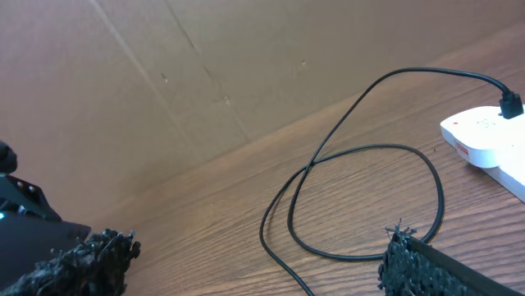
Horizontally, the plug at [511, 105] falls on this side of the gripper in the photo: right
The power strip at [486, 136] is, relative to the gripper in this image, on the right.
